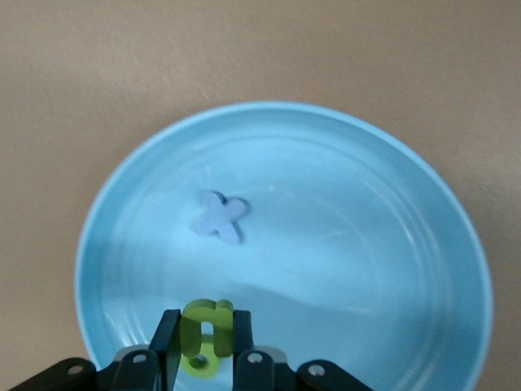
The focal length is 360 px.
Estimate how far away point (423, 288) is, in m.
0.18
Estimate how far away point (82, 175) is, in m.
0.20
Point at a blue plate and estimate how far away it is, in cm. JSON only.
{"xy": [357, 269], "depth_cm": 18.5}
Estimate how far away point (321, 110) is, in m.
0.15
